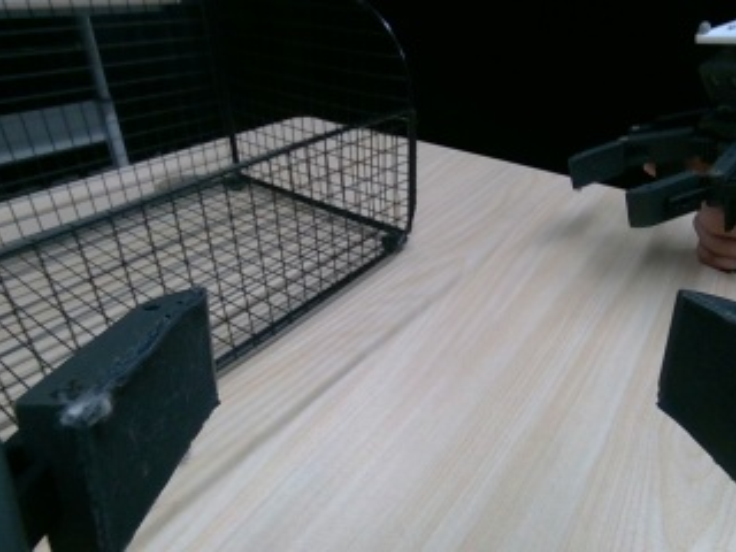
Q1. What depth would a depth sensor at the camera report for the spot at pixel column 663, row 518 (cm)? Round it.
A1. 19 centimeters

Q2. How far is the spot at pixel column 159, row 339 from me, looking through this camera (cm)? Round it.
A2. 7 centimeters

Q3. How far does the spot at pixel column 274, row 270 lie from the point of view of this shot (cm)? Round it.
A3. 35 centimeters

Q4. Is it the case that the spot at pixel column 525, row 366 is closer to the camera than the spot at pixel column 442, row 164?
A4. Yes

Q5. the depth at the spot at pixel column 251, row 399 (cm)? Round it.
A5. 25 centimeters

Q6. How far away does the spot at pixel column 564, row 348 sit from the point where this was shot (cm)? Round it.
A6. 28 centimeters

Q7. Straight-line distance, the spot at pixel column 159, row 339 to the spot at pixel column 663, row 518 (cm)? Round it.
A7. 21 centimeters

